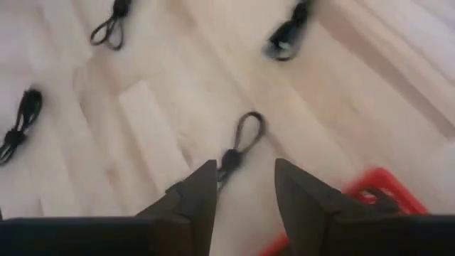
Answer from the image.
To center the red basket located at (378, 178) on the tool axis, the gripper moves 96 mm to the right and 32 mm down.
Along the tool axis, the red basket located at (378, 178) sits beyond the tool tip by 41 mm.
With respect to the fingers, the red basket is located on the right.
